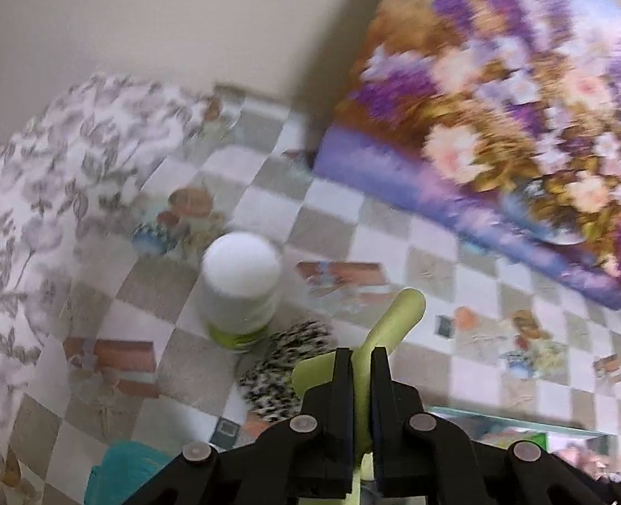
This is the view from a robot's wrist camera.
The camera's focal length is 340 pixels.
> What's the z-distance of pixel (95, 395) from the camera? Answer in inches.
8.7 in.
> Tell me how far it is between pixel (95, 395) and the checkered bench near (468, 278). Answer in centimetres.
Somewhere around 41.2 cm.
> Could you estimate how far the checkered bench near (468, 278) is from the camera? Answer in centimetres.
It's about 37.6 cm away.
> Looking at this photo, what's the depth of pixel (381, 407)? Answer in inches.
Depth: 3.2 in.
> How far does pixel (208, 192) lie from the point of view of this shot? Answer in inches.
It's 14.3 in away.
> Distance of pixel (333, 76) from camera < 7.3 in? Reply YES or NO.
NO
